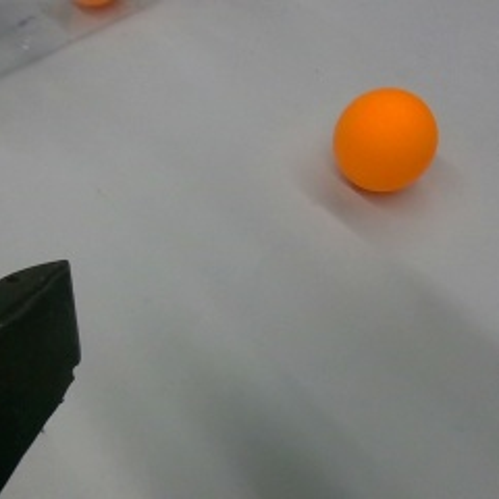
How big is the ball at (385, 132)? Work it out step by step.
Actual span ≈ 4.0 cm
Edges: (385, 88), (385, 194)
Apparent span = 194 − 88 = 106 px
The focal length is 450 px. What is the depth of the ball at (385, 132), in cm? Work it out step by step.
Depth = focal length × actual span / apparent span = 450 × 4.0 / 106 = 17.0 cm
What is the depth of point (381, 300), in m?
0.17
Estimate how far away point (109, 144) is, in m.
0.21
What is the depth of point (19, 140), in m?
0.21
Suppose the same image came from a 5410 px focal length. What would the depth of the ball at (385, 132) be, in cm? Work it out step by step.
Depth = focal length × actual span / apparent span = 5410 × 4.0 / 106 = 204.2 cm
